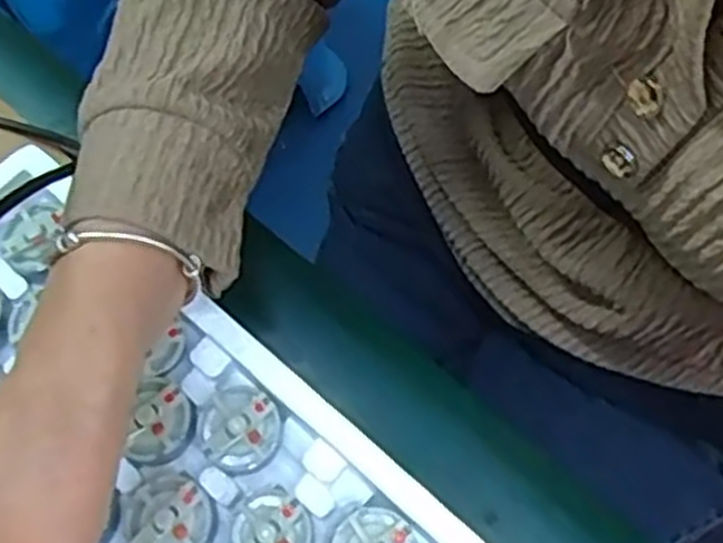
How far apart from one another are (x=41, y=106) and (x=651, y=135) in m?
0.303

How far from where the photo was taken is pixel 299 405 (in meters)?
0.336

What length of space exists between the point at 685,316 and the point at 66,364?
0.268m

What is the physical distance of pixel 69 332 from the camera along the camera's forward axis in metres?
0.275

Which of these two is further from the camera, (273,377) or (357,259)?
(357,259)

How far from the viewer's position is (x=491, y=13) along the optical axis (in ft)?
0.863

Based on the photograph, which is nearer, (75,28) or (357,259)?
(357,259)

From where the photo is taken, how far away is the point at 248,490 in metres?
0.345

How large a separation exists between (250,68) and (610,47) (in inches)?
5.84

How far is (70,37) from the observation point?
81.8 cm

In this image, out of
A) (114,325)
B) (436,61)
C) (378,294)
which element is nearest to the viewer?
(114,325)

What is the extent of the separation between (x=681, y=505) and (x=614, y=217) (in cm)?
20.8

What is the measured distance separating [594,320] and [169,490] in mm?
217

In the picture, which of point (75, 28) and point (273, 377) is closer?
point (273, 377)

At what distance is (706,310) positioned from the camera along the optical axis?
393 mm

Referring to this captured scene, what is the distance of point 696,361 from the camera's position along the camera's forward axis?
1.384 feet

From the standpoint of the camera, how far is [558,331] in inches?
18.55

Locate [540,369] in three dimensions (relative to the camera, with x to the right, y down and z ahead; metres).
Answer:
(0.105, 0.056, 0.518)

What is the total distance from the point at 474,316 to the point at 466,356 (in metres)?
0.026

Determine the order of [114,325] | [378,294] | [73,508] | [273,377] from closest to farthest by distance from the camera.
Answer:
[73,508] → [114,325] → [273,377] → [378,294]

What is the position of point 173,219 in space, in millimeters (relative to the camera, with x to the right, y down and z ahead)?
(-67, -19, 306)

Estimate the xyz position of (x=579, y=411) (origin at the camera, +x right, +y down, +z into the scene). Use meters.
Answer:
(0.123, 0.078, 0.501)

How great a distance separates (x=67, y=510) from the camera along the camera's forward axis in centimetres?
24.8
